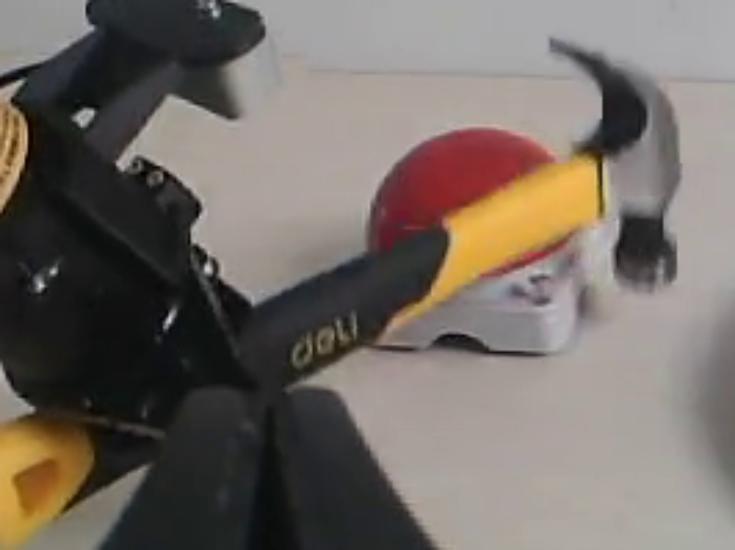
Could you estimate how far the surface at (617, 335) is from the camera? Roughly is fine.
It's about 0.56 m away.
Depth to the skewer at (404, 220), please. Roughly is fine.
I can't find the skewer in this picture.
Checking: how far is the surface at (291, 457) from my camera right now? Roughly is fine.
0.10 m, roughly.
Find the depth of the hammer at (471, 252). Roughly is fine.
Depth: 0.46 m.
